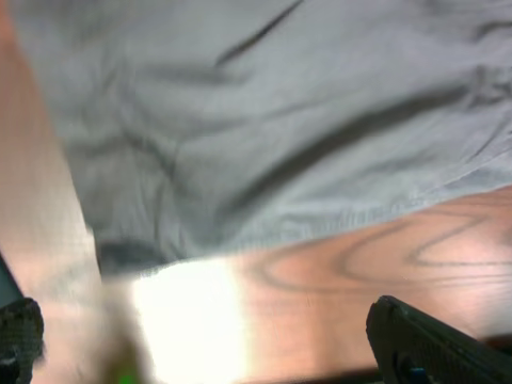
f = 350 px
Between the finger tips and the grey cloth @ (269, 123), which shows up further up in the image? The grey cloth @ (269, 123)
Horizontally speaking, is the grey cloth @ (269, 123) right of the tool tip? Yes
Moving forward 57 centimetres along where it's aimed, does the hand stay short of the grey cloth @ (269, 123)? No
